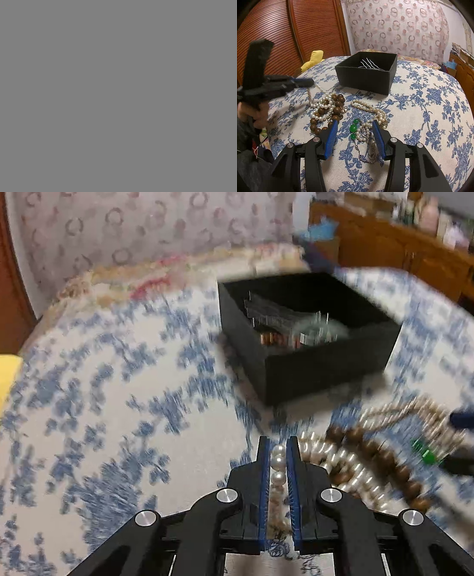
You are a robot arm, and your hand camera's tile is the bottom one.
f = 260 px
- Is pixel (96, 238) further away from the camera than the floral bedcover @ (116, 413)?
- Yes
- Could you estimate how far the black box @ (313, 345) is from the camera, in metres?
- 0.170 metres
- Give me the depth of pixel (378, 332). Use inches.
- 7.2 inches
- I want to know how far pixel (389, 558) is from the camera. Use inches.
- 2.2 inches
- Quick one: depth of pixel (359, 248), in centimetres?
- 152.0 centimetres
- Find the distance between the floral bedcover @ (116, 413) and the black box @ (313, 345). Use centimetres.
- 16.8 centimetres
